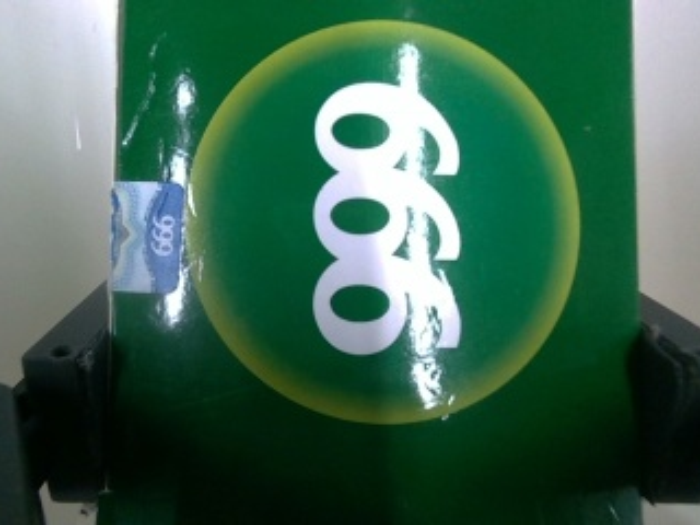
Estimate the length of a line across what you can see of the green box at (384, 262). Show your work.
Physical size ≈ 8.0 cm
Endpoints: (114, 262), (635, 262)
Size in pixels = 635 - 114 = 521 px
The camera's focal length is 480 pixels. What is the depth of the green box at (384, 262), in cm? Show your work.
Distance = focal length * physical size / size in pixels = 480 * 8.0 / 521 = 7.4 cm
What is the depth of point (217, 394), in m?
0.072
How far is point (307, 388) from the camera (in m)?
0.072
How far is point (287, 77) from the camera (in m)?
0.072
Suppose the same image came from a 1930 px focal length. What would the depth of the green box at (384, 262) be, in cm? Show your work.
Distance = focal length * physical size / size in pixels = 1930 * 8.0 / 521 = 29.6 cm
